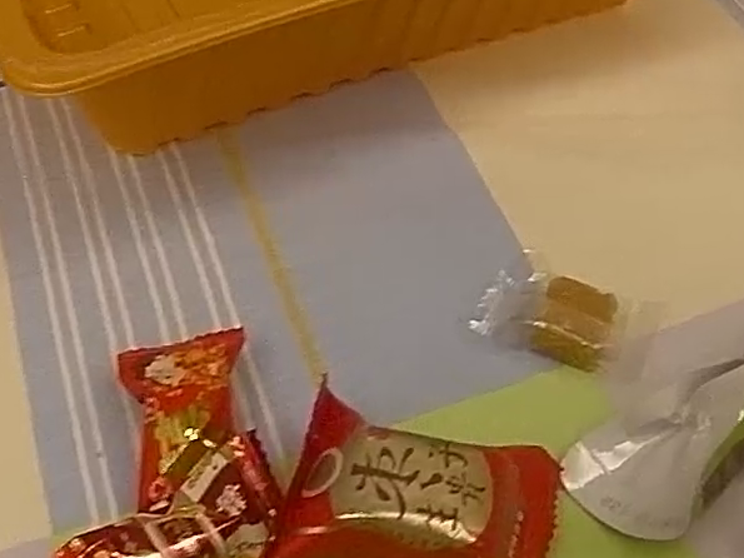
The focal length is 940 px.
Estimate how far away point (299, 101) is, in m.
0.302
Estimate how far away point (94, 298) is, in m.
0.258
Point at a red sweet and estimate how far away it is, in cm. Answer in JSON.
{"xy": [448, 514], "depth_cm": 19.7}
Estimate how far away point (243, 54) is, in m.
0.254
